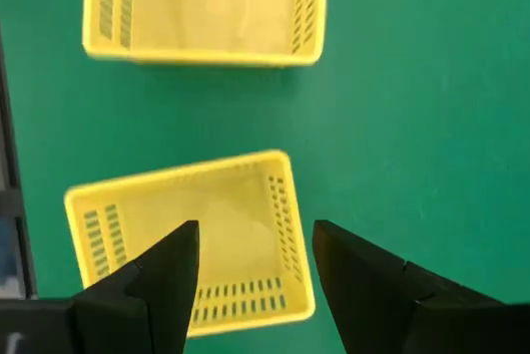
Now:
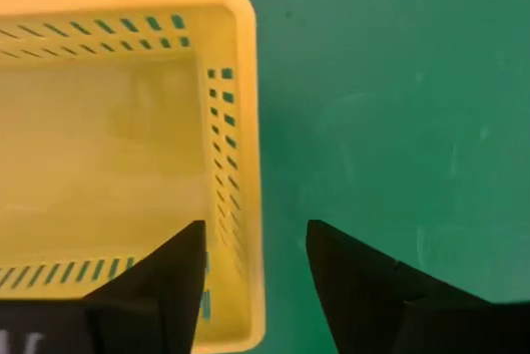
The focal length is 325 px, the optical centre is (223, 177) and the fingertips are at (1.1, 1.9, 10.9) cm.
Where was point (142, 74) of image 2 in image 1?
[232, 183]
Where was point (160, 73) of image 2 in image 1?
[243, 180]
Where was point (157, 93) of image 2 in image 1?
[242, 190]
